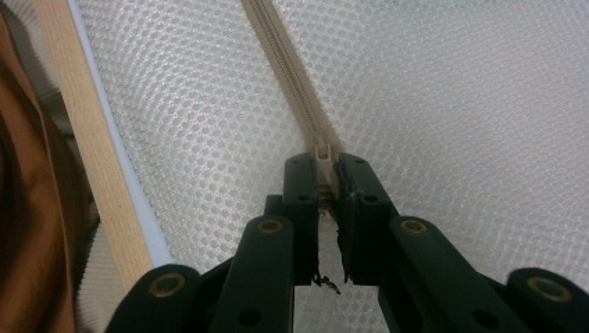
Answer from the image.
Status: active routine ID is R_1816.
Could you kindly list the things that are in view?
Black gripper, beige zipper, white mesh surface, light wooden strip, brown material

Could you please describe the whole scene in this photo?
A black two-fingered gripper reaches in from the bottom of the view and closes around the end of a beige zipper. The zipper lies on a white, mesh-textured surface. On the left there is a strip of light wood with a pale edge, next to some brown material.

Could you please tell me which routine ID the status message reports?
The reported routine ID is R_1816.

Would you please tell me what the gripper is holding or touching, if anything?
The pull end of a beige zipper

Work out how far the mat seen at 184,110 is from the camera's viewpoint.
approximately 0.122 meters

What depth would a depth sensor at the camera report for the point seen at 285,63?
approximately 0.131 meters

